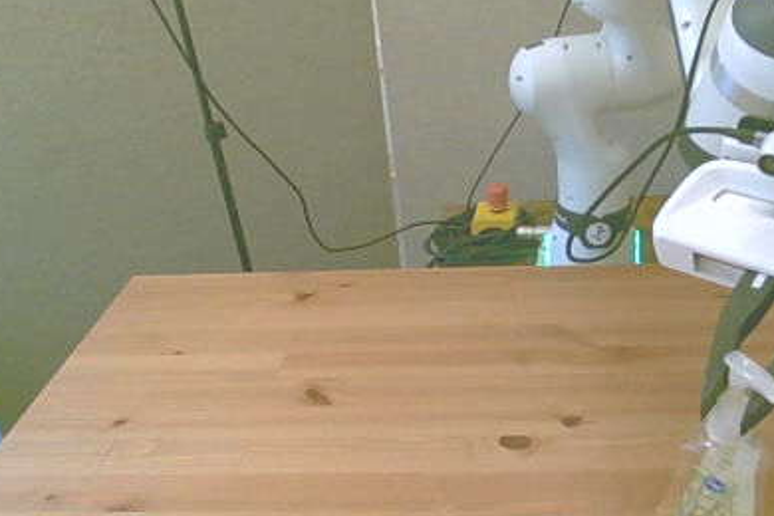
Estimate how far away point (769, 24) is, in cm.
51.8
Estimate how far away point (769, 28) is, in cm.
51.8
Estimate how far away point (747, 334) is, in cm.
46.9
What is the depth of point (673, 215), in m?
0.527
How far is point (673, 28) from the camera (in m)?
0.695
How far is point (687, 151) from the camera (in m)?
0.642
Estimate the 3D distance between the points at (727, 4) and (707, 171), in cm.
23.4
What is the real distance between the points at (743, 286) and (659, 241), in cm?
6.7
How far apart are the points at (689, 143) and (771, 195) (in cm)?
13.9
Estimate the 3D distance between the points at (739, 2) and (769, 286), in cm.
20.8
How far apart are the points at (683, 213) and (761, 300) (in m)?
0.084
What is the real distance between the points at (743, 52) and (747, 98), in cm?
3.4
